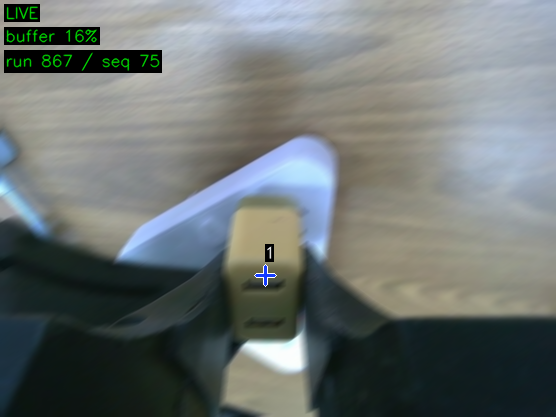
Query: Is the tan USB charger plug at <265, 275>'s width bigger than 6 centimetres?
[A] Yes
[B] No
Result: [B]
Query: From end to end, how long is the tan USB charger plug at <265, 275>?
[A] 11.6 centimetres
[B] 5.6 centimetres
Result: [B]
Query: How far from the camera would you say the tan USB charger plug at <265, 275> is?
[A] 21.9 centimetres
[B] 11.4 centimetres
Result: [B]
